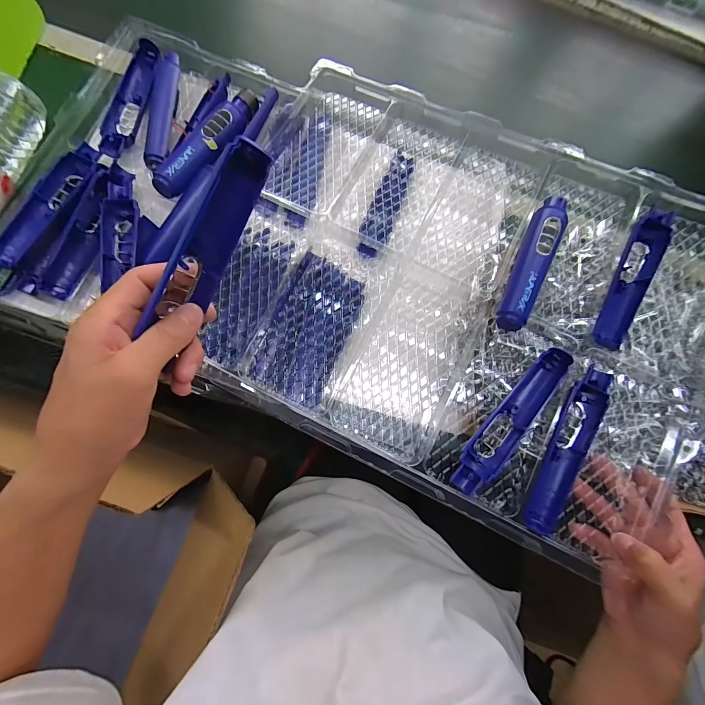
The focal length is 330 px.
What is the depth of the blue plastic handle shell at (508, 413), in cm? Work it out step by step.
Edges: (560, 349), (460, 490)
Actual size ≈ 17.8 cm
Apparent size = √((560 − 460)² + (490 − 349)²) = 173 px
Depth = focal length × actual size / apparent size = 330 × 17.8 / 173 = 34.0 cm
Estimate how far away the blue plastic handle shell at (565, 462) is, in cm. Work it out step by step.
Edges: (599, 372), (532, 530)
Actual size ≈ 17.4 cm
Apparent size = √((599 − 532)² + (530 − 372)²) = 172 px
Depth = focal length × actual size / apparent size = 330 × 17.4 / 172 = 33.4 cm
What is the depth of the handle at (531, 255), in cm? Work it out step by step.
Edges: (559, 196), (505, 332)
Actual size ≈ 16.3 cm
Apparent size = √((559 − 505)² + (332 − 196)²) = 146 px
Depth = focal length × actual size / apparent size = 330 × 16.3 / 146 = 36.8 cm
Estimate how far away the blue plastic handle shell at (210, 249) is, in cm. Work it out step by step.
Edges: (241, 135), (144, 332)
Actual size ≈ 15.0 cm
Apparent size = √((241 − 144)² + (332 − 135)²) = 220 px
Depth = focal length × actual size / apparent size = 330 × 15.0 / 220 = 22.5 cm
